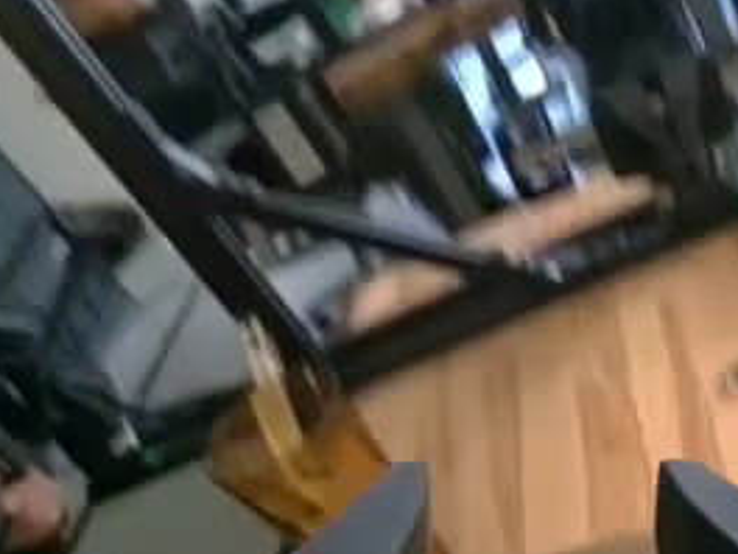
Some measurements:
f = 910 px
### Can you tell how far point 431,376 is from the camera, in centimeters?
The depth is 76.6 cm.

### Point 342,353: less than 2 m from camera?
Yes

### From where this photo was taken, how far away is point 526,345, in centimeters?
The depth is 71.9 cm.

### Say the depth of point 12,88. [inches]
Looks like 141.8 in.

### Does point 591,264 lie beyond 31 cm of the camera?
Yes

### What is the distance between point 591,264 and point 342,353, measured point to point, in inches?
I get 9.8 in.

